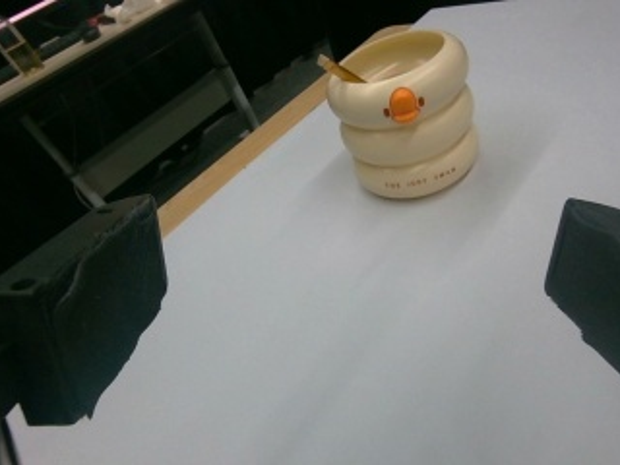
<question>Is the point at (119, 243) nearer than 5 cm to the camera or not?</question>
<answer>no</answer>
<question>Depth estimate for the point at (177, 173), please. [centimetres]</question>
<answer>approximately 217.8 cm</answer>
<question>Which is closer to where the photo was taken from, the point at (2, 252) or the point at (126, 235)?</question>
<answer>the point at (126, 235)</answer>
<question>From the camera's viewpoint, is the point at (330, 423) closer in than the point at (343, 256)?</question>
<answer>yes</answer>
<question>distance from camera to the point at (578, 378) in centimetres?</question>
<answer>approximately 19.4 cm</answer>
